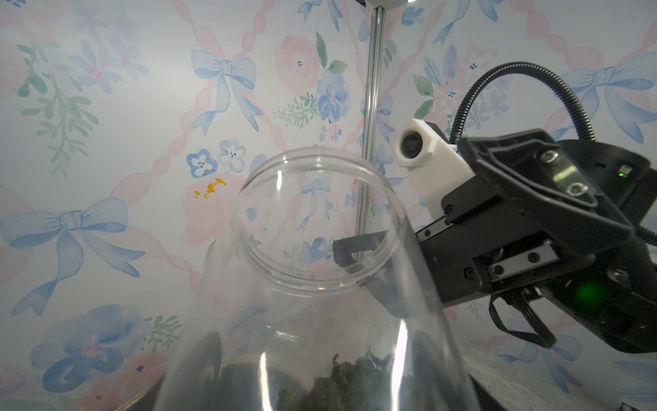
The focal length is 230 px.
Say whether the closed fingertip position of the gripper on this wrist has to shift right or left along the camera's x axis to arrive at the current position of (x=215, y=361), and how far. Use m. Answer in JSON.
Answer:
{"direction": "left", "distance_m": 0.038}

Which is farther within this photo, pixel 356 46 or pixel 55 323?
pixel 356 46

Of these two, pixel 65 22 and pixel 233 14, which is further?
pixel 233 14

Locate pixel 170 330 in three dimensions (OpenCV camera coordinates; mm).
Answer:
(-343, 252, 512)

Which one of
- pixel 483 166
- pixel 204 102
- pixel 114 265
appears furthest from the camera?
pixel 204 102

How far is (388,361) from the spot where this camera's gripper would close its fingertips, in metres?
0.033

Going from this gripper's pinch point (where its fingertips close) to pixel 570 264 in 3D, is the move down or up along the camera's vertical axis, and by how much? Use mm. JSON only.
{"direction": "up", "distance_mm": 23}

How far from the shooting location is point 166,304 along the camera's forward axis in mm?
499

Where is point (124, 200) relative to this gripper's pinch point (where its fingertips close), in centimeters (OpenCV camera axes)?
(-36.9, -6.6, 32.8)

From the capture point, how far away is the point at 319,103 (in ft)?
2.304

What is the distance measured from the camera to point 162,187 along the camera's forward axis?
0.463 m

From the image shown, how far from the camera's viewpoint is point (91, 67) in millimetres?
368

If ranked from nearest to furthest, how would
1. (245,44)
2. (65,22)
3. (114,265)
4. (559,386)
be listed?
(65,22) → (114,265) → (245,44) → (559,386)

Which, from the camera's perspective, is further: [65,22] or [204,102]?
[204,102]

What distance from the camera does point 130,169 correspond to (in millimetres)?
424

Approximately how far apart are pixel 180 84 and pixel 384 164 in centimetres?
66.1

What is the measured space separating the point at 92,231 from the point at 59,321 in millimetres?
149

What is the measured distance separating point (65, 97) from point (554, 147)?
0.585m

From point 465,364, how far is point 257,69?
872mm

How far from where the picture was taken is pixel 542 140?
0.398 feet

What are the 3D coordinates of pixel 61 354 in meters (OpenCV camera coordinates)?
(-0.453, 0.232, 0.394)

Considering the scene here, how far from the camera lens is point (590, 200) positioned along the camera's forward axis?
105 millimetres

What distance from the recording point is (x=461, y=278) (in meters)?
0.157

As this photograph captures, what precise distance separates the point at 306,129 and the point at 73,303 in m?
0.608

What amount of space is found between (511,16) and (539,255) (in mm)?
711

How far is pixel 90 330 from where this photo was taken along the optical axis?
1.368 feet

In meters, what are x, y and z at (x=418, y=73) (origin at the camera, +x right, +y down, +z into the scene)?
(0.302, -0.407, 0.731)
